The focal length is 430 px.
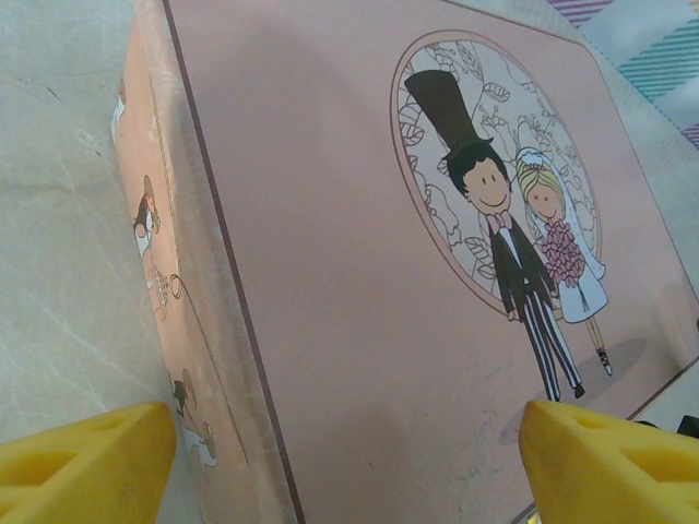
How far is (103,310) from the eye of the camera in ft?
0.489

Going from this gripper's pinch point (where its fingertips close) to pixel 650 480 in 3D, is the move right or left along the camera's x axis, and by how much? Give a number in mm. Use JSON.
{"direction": "right", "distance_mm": 43}

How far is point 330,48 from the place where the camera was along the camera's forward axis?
123mm

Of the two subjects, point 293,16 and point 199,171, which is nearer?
point 199,171

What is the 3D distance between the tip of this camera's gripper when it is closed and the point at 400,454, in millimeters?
17

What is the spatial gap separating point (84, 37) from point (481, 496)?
0.217 meters

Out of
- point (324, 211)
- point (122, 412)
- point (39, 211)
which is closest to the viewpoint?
point (122, 412)

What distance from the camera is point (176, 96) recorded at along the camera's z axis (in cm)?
9.5

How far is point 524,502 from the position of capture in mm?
117

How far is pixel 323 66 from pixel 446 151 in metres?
0.048

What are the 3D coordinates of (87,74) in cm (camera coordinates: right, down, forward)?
(-10.2, -7.5, 16.9)

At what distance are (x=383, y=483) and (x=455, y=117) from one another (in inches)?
4.59

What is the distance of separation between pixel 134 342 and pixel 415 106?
0.412 ft

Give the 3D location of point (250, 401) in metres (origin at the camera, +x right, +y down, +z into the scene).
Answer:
(-0.019, 0.028, 0.087)

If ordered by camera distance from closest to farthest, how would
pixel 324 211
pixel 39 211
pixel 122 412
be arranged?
1. pixel 122 412
2. pixel 324 211
3. pixel 39 211

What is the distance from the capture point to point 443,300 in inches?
4.74

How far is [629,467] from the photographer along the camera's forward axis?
63mm

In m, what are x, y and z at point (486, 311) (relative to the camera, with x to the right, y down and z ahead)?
(0.043, 0.014, 0.129)

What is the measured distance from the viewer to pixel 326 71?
11.9cm

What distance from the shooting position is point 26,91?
15.5 cm

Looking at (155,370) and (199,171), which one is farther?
(155,370)

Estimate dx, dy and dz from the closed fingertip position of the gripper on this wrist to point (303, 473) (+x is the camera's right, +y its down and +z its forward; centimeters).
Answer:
(-0.9, 0.7, -0.6)

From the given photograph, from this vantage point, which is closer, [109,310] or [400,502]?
[400,502]

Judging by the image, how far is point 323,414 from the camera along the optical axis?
0.092 meters

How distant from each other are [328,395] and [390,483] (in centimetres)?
2.5

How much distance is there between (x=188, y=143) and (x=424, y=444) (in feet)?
0.293

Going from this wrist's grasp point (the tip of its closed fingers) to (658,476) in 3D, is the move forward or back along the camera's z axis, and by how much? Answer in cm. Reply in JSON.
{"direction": "back", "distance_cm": 2.2}
